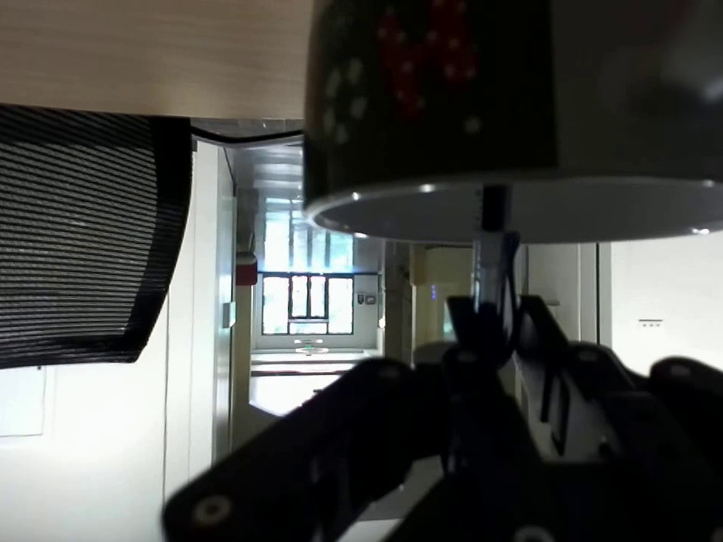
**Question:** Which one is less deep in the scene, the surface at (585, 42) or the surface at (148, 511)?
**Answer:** The nearer one is the surface at (585, 42).

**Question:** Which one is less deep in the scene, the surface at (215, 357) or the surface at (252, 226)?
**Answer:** The nearer one is the surface at (215, 357).

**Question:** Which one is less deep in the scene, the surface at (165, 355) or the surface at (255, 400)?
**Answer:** The nearer one is the surface at (165, 355).

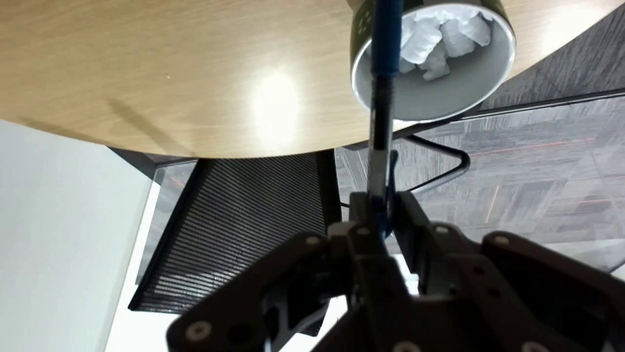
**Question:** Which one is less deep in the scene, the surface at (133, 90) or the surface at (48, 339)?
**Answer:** The nearer one is the surface at (133, 90).

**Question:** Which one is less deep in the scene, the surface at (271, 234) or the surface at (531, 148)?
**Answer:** The nearer one is the surface at (271, 234).

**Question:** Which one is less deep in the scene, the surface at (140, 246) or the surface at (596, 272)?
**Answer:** The nearer one is the surface at (596, 272).

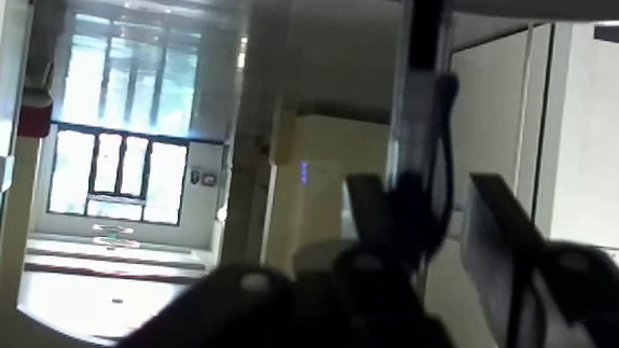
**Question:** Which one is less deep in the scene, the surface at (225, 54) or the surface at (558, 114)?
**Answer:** The nearer one is the surface at (558, 114).

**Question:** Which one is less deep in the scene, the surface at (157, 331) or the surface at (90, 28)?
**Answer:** The nearer one is the surface at (157, 331).

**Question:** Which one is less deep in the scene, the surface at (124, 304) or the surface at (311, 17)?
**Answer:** The nearer one is the surface at (311, 17).

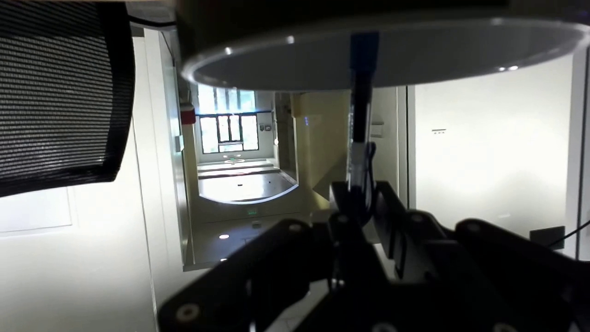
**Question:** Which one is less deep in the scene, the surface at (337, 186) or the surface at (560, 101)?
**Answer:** The nearer one is the surface at (337, 186).

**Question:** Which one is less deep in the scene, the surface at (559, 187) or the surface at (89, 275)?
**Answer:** The nearer one is the surface at (89, 275).

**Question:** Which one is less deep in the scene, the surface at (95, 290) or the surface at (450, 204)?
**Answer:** The nearer one is the surface at (95, 290).

